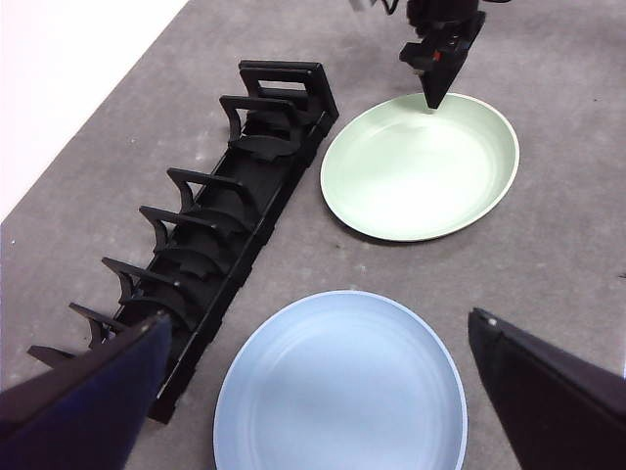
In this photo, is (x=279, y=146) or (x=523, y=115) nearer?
(x=523, y=115)

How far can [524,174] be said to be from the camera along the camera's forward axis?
1.420 feet

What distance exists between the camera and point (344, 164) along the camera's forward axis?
0.502 m

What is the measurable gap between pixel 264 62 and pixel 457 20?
23.3 cm

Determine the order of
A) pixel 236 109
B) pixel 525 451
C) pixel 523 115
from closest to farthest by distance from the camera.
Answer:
pixel 525 451, pixel 523 115, pixel 236 109

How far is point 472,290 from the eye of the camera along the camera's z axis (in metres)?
0.386

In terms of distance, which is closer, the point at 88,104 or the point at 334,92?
the point at 334,92

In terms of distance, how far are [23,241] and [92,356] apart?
62.3 cm

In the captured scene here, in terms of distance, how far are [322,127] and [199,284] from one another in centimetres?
23.7

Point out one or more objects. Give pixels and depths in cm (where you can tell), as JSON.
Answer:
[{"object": "green plate", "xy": [421, 167], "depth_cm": 47.5}, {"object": "rack", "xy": [224, 224]}, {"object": "blue plate", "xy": [343, 381], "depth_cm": 37.1}]

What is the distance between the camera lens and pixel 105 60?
74.2cm

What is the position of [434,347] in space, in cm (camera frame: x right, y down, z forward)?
(8.9, 8.7, 34.8)

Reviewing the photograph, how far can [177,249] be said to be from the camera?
0.480m

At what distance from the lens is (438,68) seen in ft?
1.459

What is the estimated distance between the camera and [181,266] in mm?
477

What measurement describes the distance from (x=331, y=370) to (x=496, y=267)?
0.556 feet

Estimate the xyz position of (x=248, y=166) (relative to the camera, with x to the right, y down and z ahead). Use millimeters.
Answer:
(-88, -85, 547)

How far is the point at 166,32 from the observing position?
82.4cm
